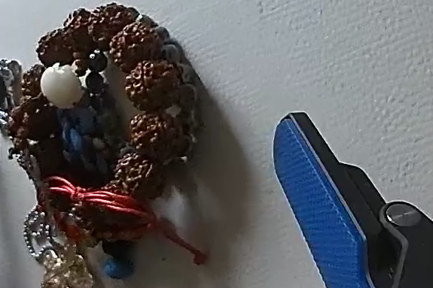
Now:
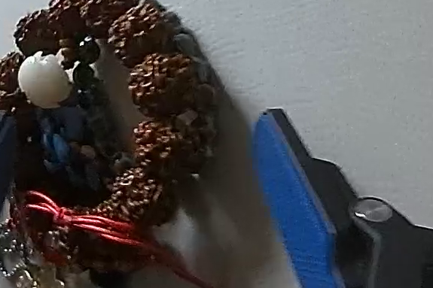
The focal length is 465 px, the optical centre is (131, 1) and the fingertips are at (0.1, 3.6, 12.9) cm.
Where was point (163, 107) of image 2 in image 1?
[152, 103]
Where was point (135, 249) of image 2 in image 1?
[135, 217]
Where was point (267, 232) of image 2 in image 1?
[246, 204]
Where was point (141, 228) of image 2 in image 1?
[140, 201]
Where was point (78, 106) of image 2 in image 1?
[90, 106]
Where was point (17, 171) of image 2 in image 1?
[42, 160]
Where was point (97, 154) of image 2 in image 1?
[105, 145]
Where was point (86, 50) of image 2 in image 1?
[96, 60]
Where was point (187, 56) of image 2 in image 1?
[172, 62]
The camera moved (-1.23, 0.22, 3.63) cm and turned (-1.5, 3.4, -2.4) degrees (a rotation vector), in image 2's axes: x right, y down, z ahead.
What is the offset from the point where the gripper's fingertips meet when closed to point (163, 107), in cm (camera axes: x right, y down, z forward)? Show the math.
In image 1: (152, 103)
Lens distortion: small
Corrected for the turn = (152, 103) rotated by (1.5, -3.4, 2.4) degrees = (120, 90)
Parallax in x = 120 - 163 = -43 px
Pixels from centre = 120 - 131 = -11 px
Depth = (focal length * move right - pixels from centre * move ahead) / parallax = (465 * (-1.23) - (-11) * 3.63) / (-43) = (-571.95 - (-39.93)) / (-43) = -532.02 / (-43) = 12.4 cm
Right of the camera = (x - centre x) * depth / focal length = (163 - 131) * 12.4 / 465 = 0.9 cm
Down from the camera = (y - centre y) * depth / focal length = (107 - 1) * 12.4 / 465 = 2.8 cm
Offset = (right, down, depth) - fingertips = (0.9, 2.8, 12.4) - (0.1, 3.6, 12.9) = (0.8, -0.8, -0.5) cm
Between the fingers? yes
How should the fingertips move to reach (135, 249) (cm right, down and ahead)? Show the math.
In image 1: (135, 217)
Lens distortion: too large to triangulate
Depth ~ 12.8 cm
Right of the camera ~ 0.1 cm
Down from the camera ~ 7.6 cm
Offset = (right, down, depth) - fingertips = (0.1, 7.6, 12.8) - (0.1, 3.6, 12.9) = (0.0, 4.0, -0.1) cm
Between the fingers? no
